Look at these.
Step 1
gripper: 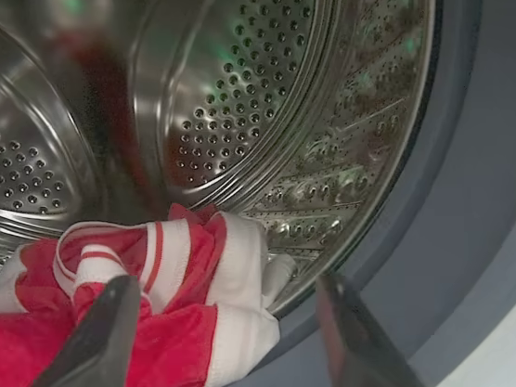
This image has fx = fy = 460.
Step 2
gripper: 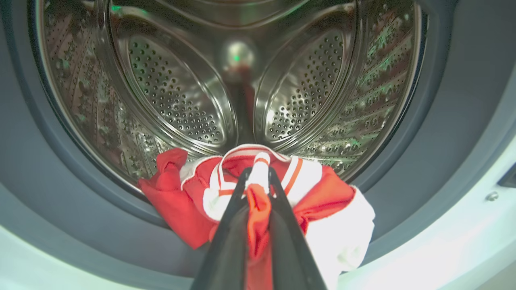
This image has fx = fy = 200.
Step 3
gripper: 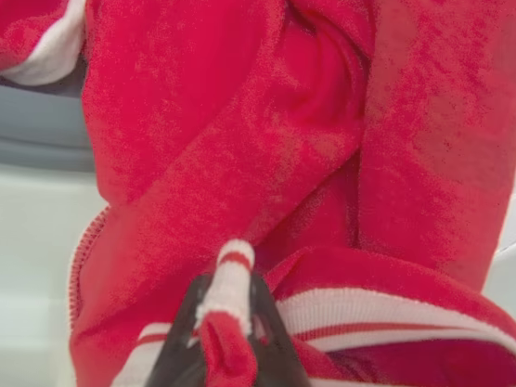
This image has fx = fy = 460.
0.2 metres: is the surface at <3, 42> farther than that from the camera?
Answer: Nope.
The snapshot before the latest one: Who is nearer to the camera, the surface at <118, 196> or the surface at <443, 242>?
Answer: The surface at <443, 242>.
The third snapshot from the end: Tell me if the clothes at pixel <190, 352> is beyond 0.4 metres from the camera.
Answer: Nope.
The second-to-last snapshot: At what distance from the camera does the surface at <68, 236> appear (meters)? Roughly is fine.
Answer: About 0.14 metres.
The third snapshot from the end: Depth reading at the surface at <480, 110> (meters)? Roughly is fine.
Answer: About 0.13 metres.
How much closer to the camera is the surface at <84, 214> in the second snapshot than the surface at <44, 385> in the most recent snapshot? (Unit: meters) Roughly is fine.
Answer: 0.03 metres.
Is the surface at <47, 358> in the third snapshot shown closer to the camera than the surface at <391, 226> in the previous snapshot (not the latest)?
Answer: Nope.
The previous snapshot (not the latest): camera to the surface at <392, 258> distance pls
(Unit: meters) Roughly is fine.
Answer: About 0.16 metres.
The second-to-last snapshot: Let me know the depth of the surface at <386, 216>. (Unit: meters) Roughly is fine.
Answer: About 0.14 metres.
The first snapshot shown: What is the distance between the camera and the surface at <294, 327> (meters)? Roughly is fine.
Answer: About 0.22 metres.
